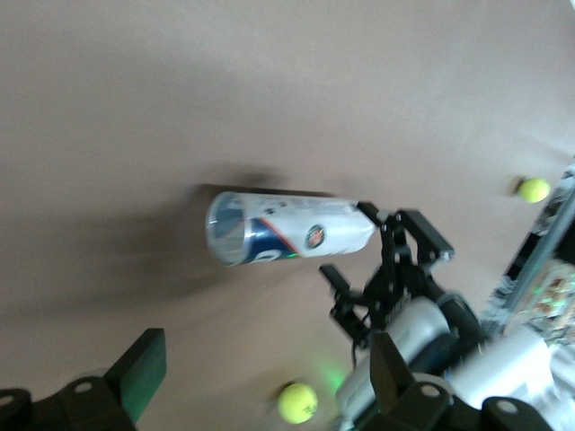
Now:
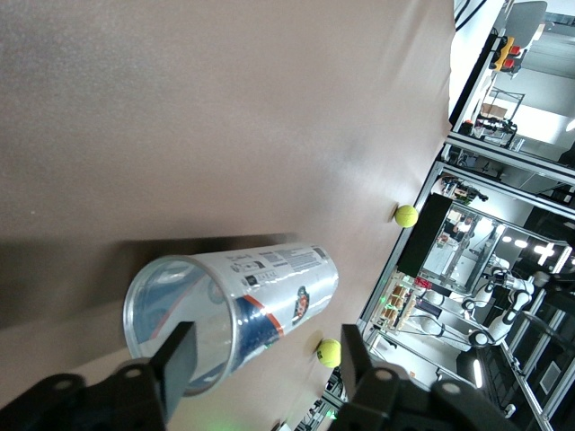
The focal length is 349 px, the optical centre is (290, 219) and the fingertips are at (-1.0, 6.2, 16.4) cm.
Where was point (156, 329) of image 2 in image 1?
[225, 234]
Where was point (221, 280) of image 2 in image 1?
[246, 207]
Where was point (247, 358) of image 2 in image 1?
[260, 256]
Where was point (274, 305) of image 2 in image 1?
[284, 230]
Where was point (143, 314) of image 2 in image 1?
[218, 223]
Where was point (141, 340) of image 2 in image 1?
[215, 236]
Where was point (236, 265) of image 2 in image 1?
[264, 201]
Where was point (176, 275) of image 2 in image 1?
[238, 204]
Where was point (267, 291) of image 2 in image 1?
[280, 220]
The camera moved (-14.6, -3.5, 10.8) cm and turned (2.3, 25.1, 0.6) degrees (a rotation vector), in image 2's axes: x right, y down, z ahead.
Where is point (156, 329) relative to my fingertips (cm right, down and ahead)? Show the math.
Same point in image 1: (225, 234)
Lens distortion: small
With the camera's turn undone = (225, 234) rotated by (-2.3, -25.1, -0.6) degrees = (39, 255)
Shift in x = 39 - 156 = -117 px
Pixels from centre = 39 - 290 = -251 px
Depth = (focal length * move right - pixels from centre * move ahead) / shift = (349 * (-14.6) - (-251) * 10.8) / (-117) = (-5095.4 - (-2710.8)) / (-117) = -2384.6 / (-117) = 20.4 cm
Right of the camera = (x - centre x) * depth / focal length = (156 - 290) * 20.4 / 349 = -7.8 cm
Down from the camera = (y - centre y) * depth / focal length = (329 - 219) * 20.4 / 349 = 6.4 cm
Offset = (right, down, depth) - fingertips = (-7.8, 6.4, 20.4) - (-1.0, 6.2, 16.4) = (-6.8, 0.2, 4.0) cm
If I closed now, would that point be between the fingertips? no
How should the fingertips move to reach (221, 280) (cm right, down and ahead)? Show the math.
Same point in image 1: (246, 207)
Lens distortion: small
With the camera's turn undone = (246, 207) rotated by (-2.3, -25.1, -0.6) degrees = (69, 222)
Shift in x = 69 - 221 = -152 px
Pixels from centre = 69 - 290 = -221 px
Depth = (focal length * move right - pixels from centre * move ahead) / shift = (349 * (-14.6) - (-221) * 10.8) / (-152) = (-5095.4 - (-2386.8)) / (-152) = -2708.6 / (-152) = 17.8 cm
Right of the camera = (x - centre x) * depth / focal length = (221 - 290) * 17.8 / 349 = -3.5 cm
Down from the camera = (y - centre y) * depth / focal length = (280 - 219) * 17.8 / 349 = 3.1 cm
Offset = (right, down, depth) - fingertips = (-3.5, 3.1, 17.8) - (-1.0, 6.2, 16.4) = (-2.5, -3.1, 1.4) cm
If I closed now, would that point be between the fingertips? no
